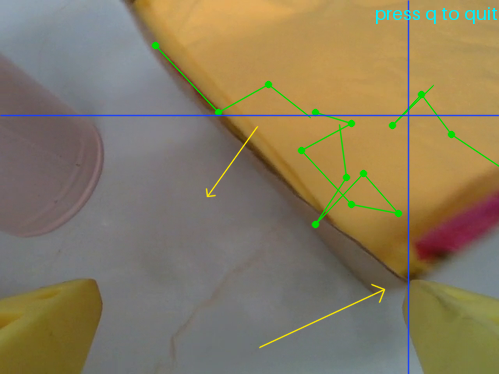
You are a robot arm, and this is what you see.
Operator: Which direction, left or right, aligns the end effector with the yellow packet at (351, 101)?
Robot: right
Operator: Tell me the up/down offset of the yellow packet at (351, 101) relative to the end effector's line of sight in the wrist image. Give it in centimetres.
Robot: 4.6 cm up
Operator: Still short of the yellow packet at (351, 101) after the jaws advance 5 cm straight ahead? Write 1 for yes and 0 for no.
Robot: 1
